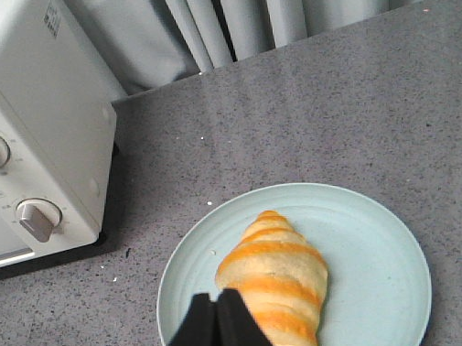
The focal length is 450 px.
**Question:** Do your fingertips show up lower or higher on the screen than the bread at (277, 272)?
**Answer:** In the photo, the fingertips appear lower than the bread at (277, 272).

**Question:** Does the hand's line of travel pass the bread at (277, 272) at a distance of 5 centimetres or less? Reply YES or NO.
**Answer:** NO

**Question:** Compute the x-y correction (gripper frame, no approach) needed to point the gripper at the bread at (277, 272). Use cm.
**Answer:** It's 4.3 centimetres right and 8.6 centimetres down.

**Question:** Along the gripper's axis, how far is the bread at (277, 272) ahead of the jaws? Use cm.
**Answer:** 17.9 centimetres forward.

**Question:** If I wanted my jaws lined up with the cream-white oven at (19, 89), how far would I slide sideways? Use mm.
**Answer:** Maybe 149 millimetres left.

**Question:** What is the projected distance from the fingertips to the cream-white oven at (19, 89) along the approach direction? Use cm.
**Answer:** 25.6 centimetres from the fingertips.

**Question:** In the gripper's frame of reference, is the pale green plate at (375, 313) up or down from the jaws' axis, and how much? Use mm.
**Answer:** You'd move 115 millimetres down.

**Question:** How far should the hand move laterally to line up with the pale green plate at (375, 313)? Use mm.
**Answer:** Around 113 millimetres right.

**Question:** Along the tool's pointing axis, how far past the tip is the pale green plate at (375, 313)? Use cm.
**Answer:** 17.1 centimetres in the pointing direction.

